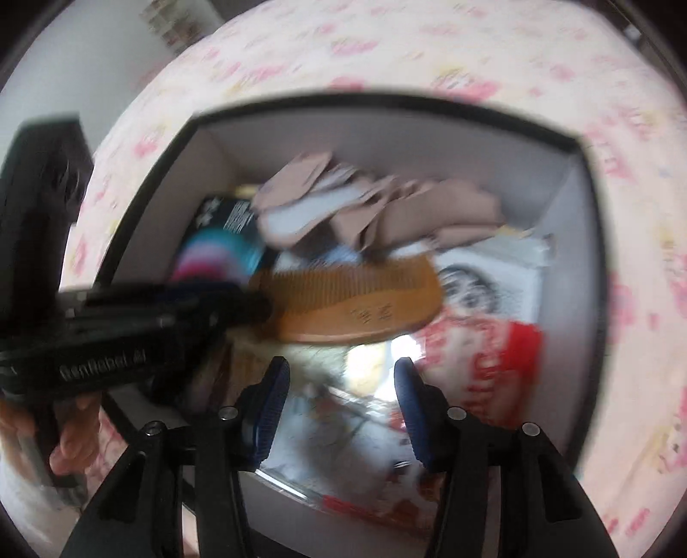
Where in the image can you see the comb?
[356, 300]

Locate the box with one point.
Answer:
(571, 142)

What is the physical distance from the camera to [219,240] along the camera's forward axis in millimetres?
197

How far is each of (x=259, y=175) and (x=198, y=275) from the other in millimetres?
122

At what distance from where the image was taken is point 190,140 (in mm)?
183

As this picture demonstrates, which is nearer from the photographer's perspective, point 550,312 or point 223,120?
point 550,312

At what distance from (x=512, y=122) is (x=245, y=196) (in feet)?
0.664

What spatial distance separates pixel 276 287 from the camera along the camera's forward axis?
0.525 feet

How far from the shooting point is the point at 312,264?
0.173 meters

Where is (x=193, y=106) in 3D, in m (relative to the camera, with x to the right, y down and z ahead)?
(-0.280, -0.358, 0.352)

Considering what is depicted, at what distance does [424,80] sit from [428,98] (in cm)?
20.2

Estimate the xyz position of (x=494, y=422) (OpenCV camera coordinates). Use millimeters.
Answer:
(82, 68, 111)

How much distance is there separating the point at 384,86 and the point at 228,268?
27.1 centimetres

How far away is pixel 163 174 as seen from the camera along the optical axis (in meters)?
0.173

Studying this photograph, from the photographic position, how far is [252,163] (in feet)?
0.742

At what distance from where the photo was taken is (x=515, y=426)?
0.107 meters

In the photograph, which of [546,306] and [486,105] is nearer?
[486,105]

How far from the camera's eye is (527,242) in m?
0.148

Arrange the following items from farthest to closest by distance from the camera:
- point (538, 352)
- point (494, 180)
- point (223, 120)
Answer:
point (223, 120)
point (494, 180)
point (538, 352)
